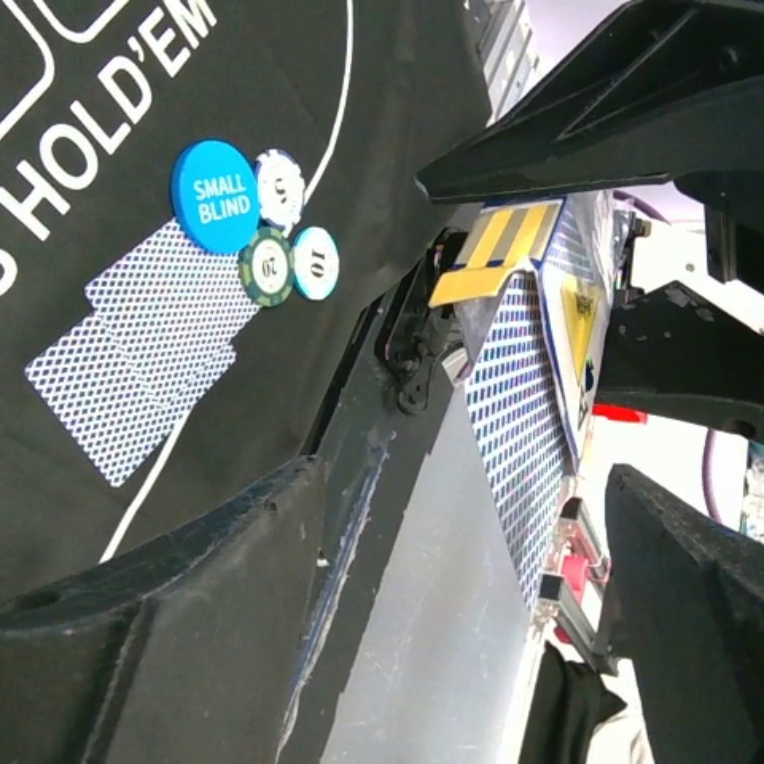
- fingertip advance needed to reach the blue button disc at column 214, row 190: 18.3cm
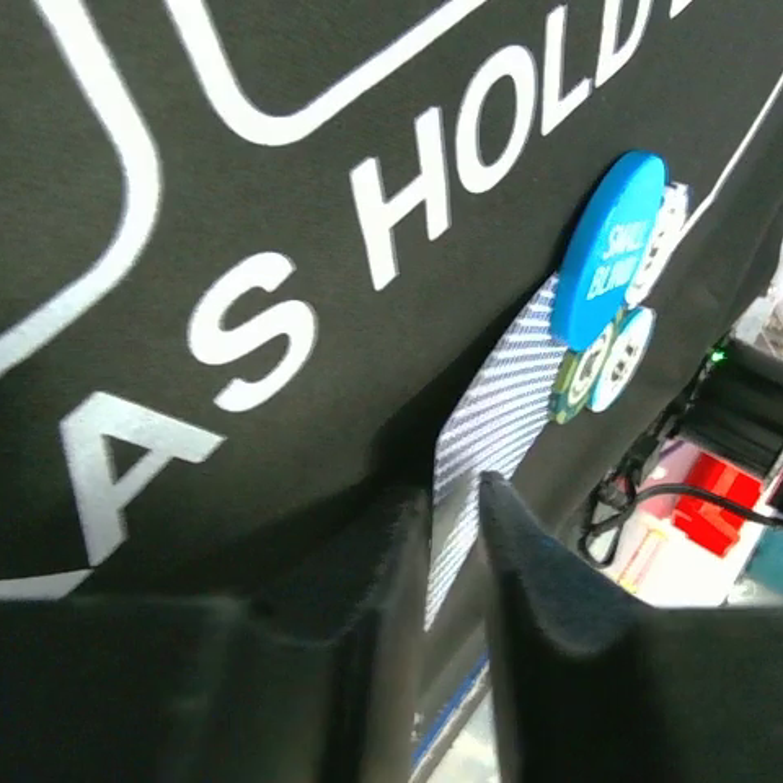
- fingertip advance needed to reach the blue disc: 4.8cm
